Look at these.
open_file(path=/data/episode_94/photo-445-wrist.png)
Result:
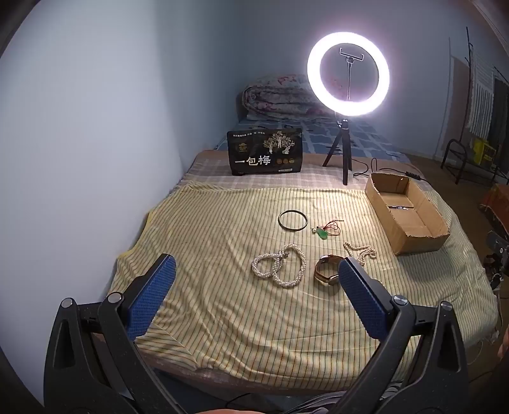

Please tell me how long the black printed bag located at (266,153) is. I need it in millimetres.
Probably 237 mm.
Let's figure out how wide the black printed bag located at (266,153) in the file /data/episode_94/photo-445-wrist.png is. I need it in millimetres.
144 mm
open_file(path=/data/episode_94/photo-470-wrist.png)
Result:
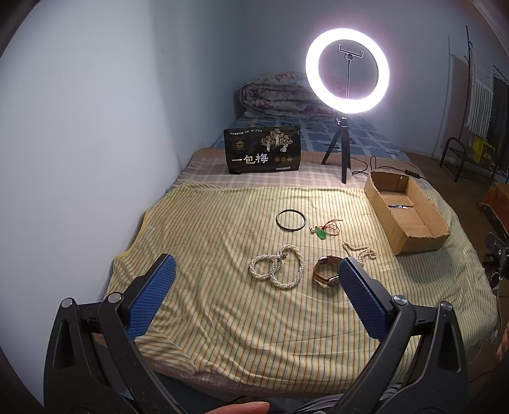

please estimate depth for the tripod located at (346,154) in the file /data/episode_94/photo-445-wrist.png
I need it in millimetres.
That's 565 mm.
